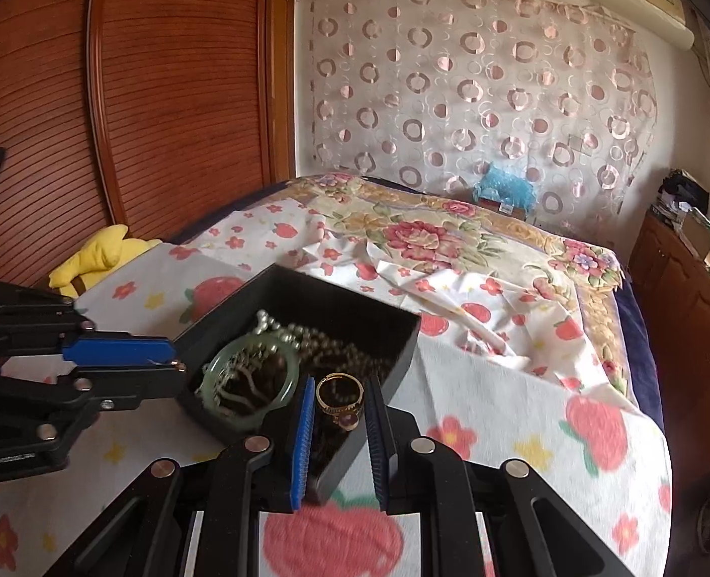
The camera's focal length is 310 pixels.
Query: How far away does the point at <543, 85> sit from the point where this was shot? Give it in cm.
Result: 124.1 centimeters
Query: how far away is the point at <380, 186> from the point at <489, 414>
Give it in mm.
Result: 1261 millimeters
